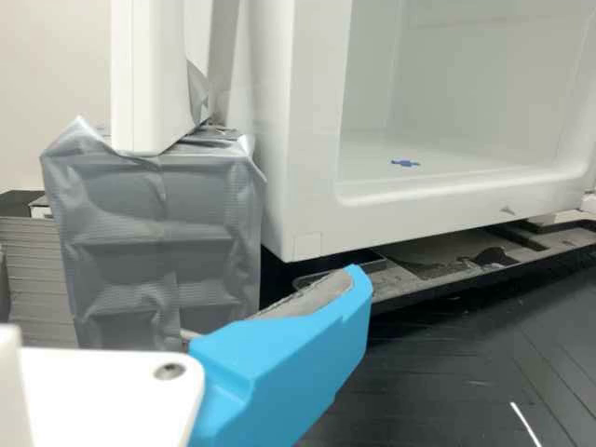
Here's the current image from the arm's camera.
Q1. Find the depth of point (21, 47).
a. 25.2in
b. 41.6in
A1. a. 25.2in

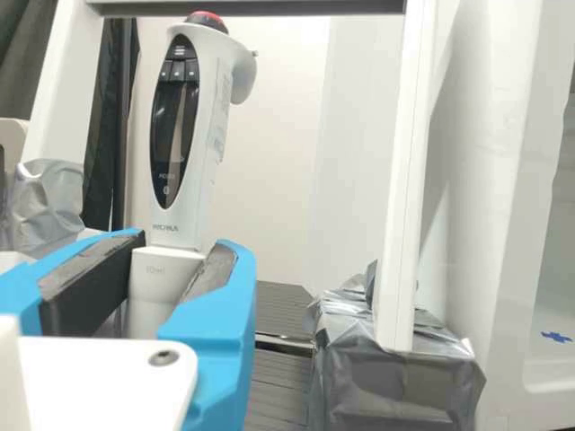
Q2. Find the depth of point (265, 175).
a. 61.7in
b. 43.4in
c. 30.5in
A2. b. 43.4in

